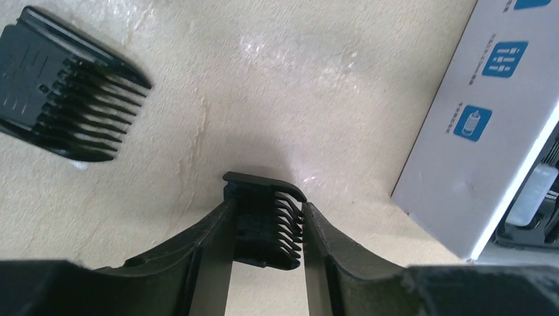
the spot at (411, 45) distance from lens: 0.146 metres
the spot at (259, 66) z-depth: 0.132 metres
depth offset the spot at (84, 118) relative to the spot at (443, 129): -0.034 metres
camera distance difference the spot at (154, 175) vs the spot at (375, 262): 0.066 metres
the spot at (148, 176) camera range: 0.138 metres
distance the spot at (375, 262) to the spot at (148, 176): 0.113 metres
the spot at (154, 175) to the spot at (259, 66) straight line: 0.073 metres
